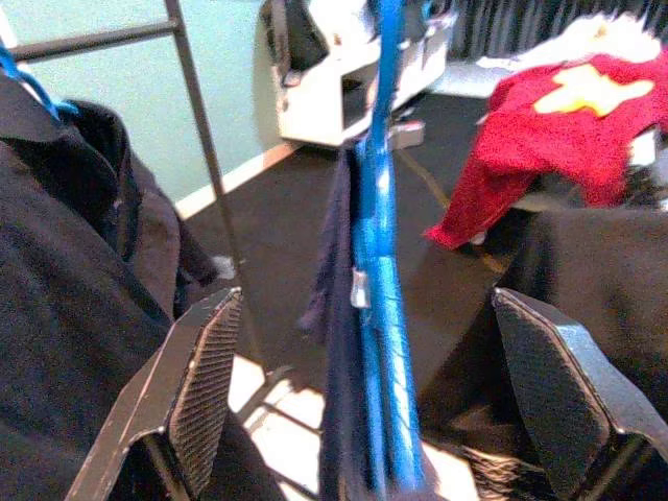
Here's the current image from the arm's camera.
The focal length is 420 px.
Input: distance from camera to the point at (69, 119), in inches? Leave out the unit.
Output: 12.2
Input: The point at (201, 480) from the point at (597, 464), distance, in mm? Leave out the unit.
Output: 69
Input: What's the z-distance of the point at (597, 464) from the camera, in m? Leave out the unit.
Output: 0.070
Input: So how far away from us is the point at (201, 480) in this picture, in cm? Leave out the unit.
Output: 7.8
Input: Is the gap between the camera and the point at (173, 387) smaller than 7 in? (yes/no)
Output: yes
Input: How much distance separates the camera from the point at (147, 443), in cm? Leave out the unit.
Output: 6.7
